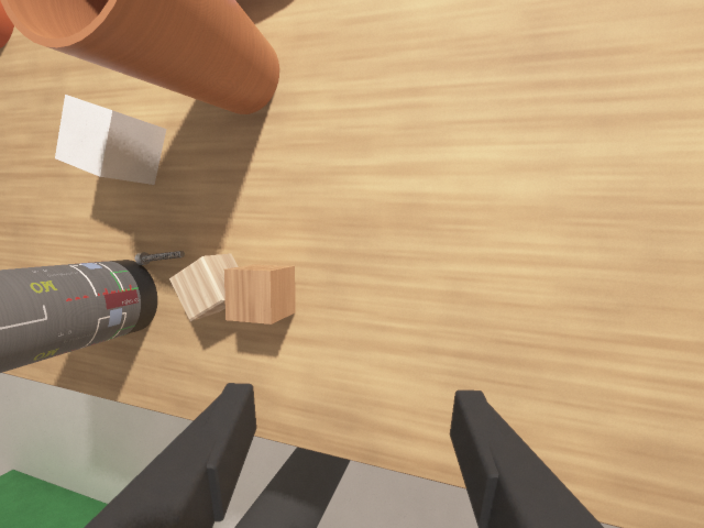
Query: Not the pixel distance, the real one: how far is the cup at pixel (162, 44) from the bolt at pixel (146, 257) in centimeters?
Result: 16.1 cm
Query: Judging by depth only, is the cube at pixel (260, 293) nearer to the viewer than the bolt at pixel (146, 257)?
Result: yes
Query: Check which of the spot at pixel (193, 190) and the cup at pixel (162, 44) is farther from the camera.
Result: the spot at pixel (193, 190)
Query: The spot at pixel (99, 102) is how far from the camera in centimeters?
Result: 26.9 cm
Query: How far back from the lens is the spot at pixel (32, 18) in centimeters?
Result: 13.9 cm
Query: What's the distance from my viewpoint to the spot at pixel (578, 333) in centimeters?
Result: 18.5 cm
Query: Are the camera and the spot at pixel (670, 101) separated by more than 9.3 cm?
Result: yes
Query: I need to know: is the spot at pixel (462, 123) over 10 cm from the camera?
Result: yes
